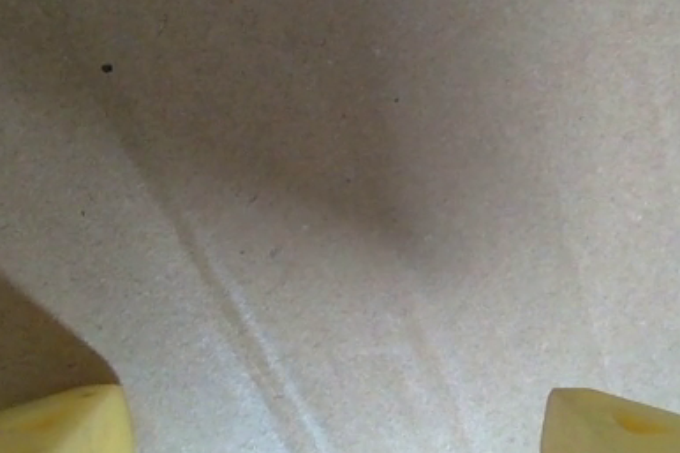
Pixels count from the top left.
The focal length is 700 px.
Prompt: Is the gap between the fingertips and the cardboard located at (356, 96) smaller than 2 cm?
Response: no

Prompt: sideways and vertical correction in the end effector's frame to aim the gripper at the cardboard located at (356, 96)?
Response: 0.3 cm to the right; 4.0 cm up

